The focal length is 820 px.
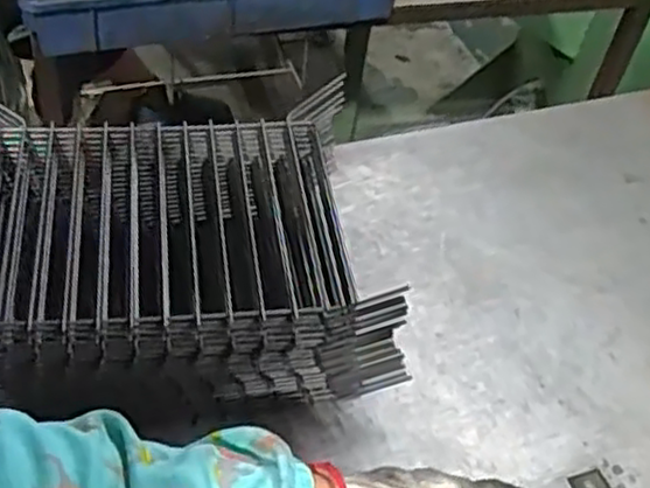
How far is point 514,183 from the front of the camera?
781 mm

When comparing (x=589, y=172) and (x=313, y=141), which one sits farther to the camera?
(x=589, y=172)

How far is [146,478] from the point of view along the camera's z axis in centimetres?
39.8

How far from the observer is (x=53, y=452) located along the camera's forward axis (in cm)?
39.1

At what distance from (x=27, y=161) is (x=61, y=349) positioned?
0.19 m

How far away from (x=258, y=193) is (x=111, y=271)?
0.15m

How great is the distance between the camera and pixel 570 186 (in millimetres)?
788

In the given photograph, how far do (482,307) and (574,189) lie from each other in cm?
17.9

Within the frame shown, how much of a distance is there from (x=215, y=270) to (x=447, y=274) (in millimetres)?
201

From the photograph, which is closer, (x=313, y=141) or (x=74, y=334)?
(x=74, y=334)

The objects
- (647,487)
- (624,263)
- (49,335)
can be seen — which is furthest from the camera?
(624,263)

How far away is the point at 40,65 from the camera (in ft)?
4.72

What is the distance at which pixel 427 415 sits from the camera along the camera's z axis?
1.979 feet

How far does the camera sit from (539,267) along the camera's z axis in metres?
0.72

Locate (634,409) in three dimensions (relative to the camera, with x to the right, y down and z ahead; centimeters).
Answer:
(22.5, 12.0, 63.2)

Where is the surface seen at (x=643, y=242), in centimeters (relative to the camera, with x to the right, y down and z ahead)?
(27.8, -0.3, 75.0)

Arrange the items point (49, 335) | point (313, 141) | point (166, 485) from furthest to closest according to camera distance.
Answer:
point (313, 141) > point (49, 335) > point (166, 485)

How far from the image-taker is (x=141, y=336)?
0.51 metres

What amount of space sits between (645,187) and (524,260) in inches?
6.40

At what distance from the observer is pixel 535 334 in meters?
0.67

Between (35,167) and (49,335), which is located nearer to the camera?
(49,335)

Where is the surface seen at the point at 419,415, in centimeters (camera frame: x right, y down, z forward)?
(6.6, 12.2, 60.3)

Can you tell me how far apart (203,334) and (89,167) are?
8.03 inches
